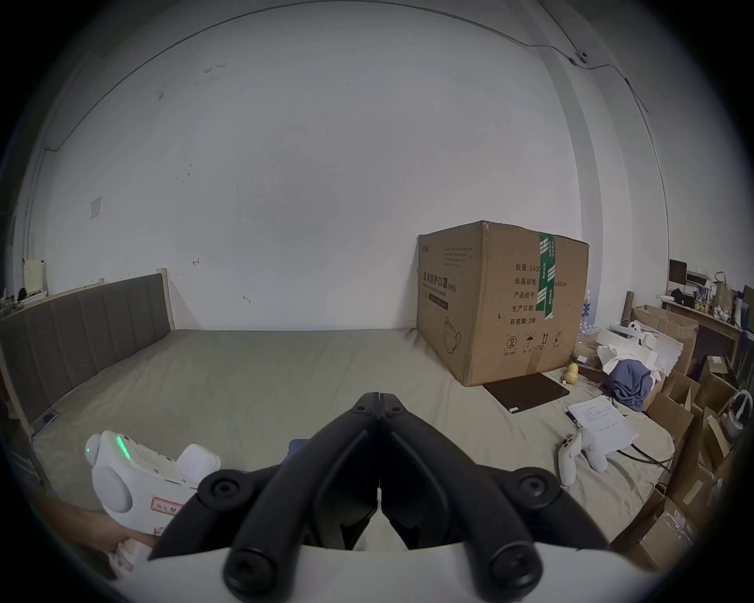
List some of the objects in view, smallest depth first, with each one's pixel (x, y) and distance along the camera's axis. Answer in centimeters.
- dark brown flat board: [517, 394], 55.4 cm
- large cardboard box: [496, 302], 58.0 cm

